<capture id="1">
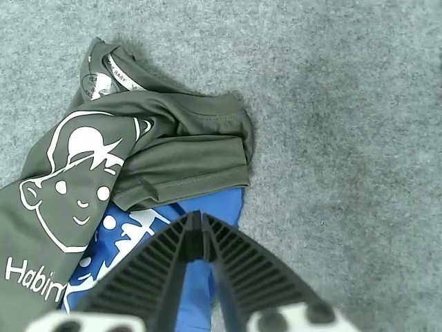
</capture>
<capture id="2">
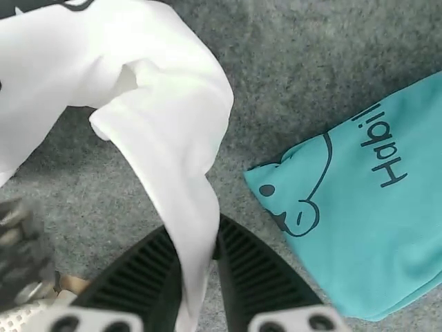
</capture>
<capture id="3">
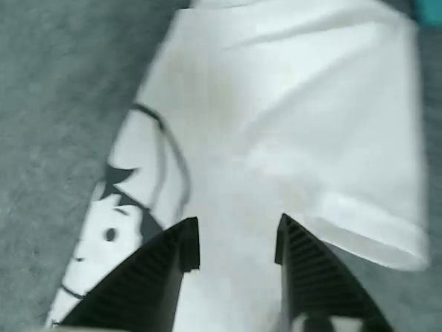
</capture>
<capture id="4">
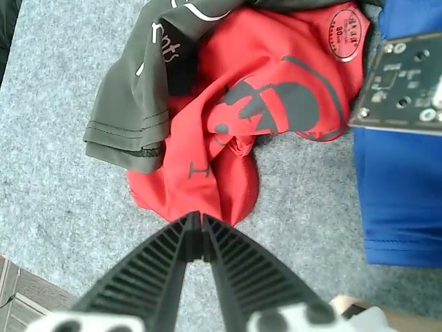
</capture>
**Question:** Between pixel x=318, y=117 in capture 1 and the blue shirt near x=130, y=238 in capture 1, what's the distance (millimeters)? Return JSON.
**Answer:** {"answer_mm": 190}

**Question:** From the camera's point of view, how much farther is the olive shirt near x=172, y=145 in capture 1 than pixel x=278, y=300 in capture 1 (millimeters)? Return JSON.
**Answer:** {"answer_mm": 184}

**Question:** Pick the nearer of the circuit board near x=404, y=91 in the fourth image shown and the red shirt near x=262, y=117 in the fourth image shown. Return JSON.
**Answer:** {"answer": "circuit board"}

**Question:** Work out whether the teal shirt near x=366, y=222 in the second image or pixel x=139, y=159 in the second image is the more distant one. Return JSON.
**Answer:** {"answer": "teal shirt near x=366, y=222 in the second image"}

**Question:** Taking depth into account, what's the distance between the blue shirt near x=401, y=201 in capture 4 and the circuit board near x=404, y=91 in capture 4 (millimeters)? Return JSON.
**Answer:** {"answer_mm": 113}

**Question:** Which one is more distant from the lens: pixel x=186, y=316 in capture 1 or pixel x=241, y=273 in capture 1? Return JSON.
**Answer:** {"answer": "pixel x=186, y=316 in capture 1"}

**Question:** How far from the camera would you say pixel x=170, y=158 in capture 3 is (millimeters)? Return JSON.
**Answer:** {"answer_mm": 219}

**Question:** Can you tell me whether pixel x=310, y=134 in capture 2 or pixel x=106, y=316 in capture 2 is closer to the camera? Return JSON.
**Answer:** {"answer": "pixel x=106, y=316 in capture 2"}

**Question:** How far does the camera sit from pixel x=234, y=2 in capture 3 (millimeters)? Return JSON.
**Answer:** {"answer_mm": 200}

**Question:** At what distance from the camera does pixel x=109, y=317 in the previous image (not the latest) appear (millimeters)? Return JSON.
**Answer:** {"answer_mm": 82}

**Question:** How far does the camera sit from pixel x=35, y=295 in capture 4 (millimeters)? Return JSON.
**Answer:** {"answer_mm": 1257}

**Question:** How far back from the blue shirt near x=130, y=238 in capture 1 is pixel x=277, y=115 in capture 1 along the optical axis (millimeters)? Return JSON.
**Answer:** {"answer_mm": 56}

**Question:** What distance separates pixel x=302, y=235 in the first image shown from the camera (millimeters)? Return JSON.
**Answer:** {"answer_mm": 279}

